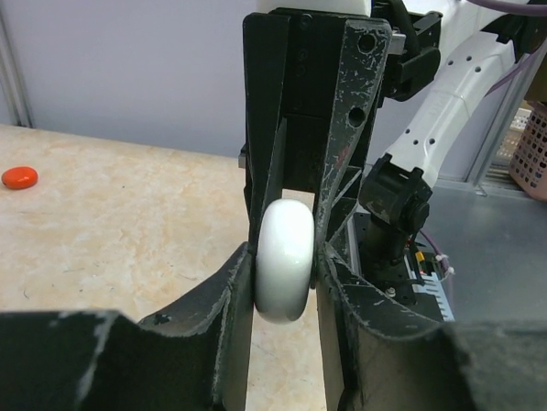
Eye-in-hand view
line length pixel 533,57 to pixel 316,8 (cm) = 66.9
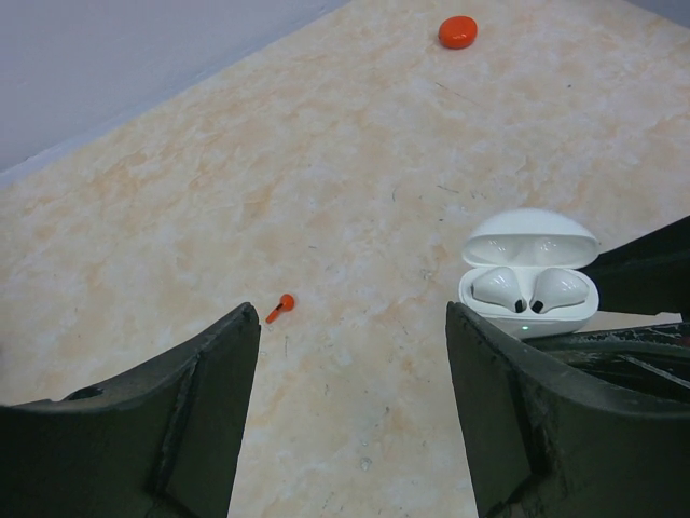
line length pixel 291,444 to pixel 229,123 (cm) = 39.7
